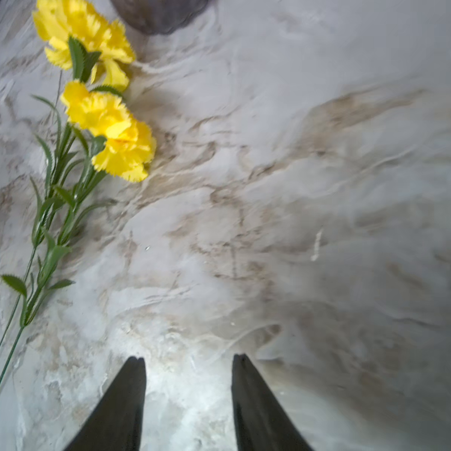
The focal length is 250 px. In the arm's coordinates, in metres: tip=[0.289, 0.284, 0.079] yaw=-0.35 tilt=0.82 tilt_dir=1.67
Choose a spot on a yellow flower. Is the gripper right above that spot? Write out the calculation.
Yellow flower: at (99, 113)
Going straight down, the gripper lands at: (233, 342)
Error right in the image ≈ -0.064 m
Error up in the image ≈ 0.127 m
Image right, in the arm's axes = (cos(yaw), sin(yaw)) = (cos(-0.35), sin(-0.35)) = (0.939, -0.343)
Image up, in the arm's axes = (-sin(yaw), cos(yaw)) = (0.343, 0.939)
Move = error right · image right + error up · image up = -0.064 · (0.939, -0.343) + 0.127 · (0.343, 0.939) = (-0.017, 0.141) m
New position = tip + move = (0.289, 0.284) + (-0.017, 0.141) = (0.272, 0.425) m
Length of the move = √((-0.017)² + 0.141²) = 0.142 m
Lined up (within 0.02 m)? 0.142 ≥ 0.02, so no
